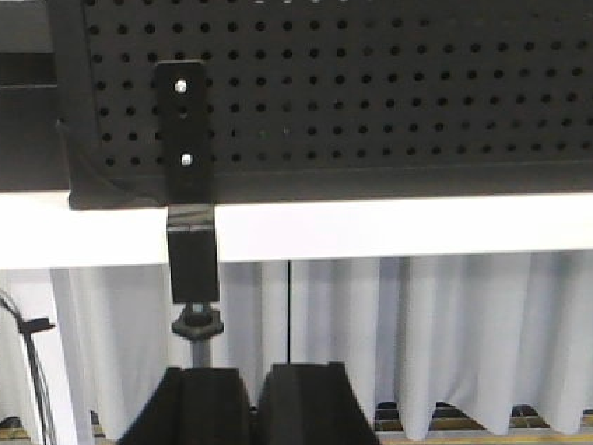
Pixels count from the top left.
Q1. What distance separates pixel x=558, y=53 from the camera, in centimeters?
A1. 42.9 centimeters

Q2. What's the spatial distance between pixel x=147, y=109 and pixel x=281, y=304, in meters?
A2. 0.889 meters

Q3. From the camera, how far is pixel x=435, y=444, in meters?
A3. 1.467 meters

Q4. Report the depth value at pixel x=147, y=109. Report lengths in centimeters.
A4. 42.0 centimeters

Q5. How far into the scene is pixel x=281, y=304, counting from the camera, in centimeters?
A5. 127.9 centimeters

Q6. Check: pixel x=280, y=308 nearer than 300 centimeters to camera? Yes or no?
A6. Yes

